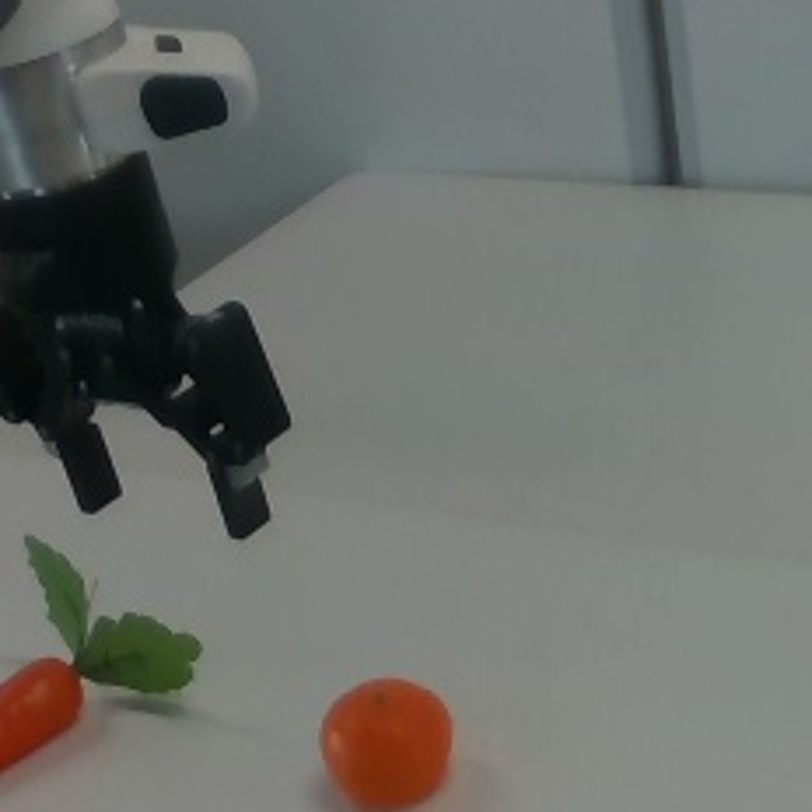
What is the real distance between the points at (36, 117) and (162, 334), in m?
0.102
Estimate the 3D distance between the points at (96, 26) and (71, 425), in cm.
19.4
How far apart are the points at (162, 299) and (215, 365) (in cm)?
4.1
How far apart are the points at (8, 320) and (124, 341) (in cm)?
7.7
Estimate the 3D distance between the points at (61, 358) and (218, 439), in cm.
7.7
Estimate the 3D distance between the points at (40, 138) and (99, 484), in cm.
19.6
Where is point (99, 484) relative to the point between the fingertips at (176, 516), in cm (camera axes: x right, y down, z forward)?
-3.9, -1.5, 1.8
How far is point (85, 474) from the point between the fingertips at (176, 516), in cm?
4.8
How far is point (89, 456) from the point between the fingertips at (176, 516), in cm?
5.1
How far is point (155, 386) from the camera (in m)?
0.884
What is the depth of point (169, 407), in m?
0.883
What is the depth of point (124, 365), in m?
0.880
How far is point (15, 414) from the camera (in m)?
0.949
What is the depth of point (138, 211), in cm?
85.6
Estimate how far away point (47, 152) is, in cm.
81.6
